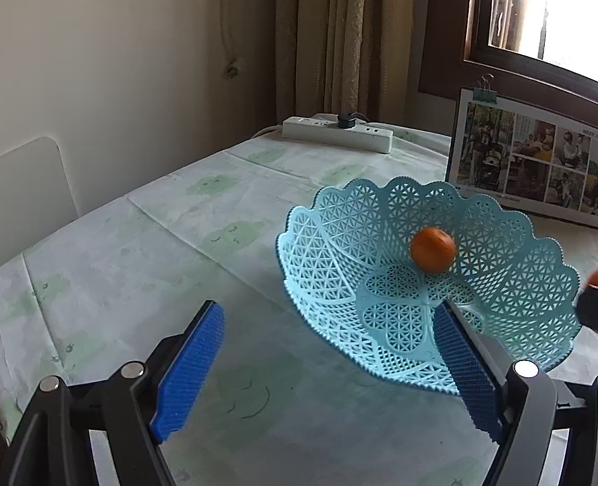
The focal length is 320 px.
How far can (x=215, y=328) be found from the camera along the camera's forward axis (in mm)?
112

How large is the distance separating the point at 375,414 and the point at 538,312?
135mm

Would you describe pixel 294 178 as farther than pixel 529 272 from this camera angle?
Yes

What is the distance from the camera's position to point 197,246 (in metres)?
0.285

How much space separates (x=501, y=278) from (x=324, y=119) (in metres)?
0.492

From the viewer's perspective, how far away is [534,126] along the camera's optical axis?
308mm

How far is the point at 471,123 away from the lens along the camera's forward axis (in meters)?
0.335

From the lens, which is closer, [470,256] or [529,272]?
[529,272]

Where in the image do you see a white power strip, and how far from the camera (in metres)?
(337, 131), 0.493 metres

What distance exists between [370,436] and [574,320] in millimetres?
140

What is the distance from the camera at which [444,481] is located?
0.122 metres

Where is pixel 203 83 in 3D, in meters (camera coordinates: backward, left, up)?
(-0.687, 0.239, 0.382)

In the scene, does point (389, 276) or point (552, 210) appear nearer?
point (389, 276)

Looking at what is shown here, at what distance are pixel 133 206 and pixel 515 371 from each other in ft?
1.246

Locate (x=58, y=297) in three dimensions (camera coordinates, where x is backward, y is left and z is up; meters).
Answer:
(-0.218, 0.210, -0.051)

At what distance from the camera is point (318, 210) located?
9.80 inches

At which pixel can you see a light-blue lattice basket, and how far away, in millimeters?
[496,245], 242 millimeters

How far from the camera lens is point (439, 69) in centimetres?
69.9

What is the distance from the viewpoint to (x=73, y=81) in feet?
1.440
